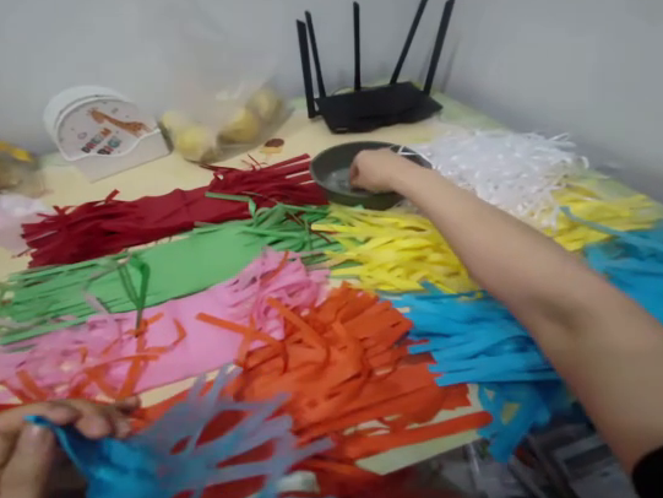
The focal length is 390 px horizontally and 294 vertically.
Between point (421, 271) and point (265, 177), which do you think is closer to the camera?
point (421, 271)

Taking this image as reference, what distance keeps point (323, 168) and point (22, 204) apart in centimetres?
49.8

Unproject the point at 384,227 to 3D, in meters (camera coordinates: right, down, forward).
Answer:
(0.064, -0.037, 0.507)

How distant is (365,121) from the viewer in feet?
2.383

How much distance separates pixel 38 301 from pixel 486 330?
1.723 feet

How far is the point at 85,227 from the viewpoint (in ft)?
1.687

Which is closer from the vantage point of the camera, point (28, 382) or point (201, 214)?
point (28, 382)

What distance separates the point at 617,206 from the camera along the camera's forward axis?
52.7 centimetres

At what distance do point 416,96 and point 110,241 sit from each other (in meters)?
0.663

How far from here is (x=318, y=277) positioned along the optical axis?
1.547 feet

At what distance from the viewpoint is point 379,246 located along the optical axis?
1.572 ft

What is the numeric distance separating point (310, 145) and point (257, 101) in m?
0.138

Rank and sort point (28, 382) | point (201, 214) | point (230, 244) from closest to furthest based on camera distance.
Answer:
point (28, 382), point (230, 244), point (201, 214)

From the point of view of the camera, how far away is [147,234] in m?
0.530

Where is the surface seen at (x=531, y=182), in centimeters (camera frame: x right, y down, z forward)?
(26.3, -12.0, 56.2)

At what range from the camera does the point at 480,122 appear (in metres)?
0.735

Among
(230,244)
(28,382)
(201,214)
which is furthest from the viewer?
(201,214)

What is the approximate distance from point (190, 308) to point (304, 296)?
0.139 metres

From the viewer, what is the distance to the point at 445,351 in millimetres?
419

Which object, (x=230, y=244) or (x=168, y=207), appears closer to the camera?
(x=230, y=244)

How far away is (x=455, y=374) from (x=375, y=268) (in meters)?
0.163

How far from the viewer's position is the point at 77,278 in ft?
1.546

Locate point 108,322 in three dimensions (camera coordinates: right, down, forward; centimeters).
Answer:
(-25.8, 11.4, 42.7)
